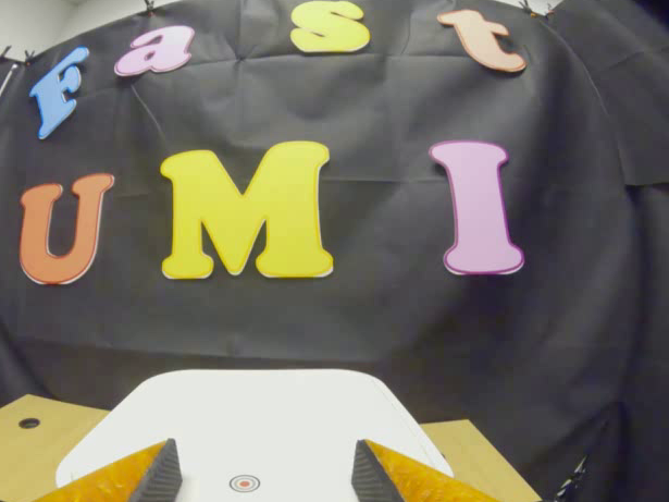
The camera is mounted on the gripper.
Find the depth of the black cloth wall at (335,308). I need it in cm. Answer: 64.6 centimetres
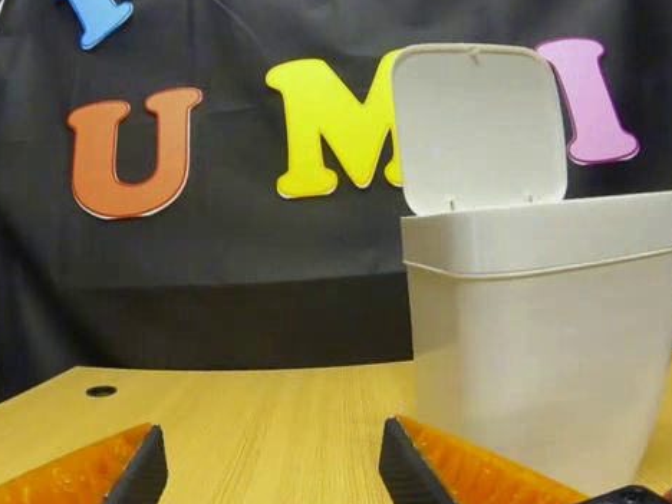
Find the depth of the spot at (196,138). I need it in cm. Answer: 77.2 centimetres
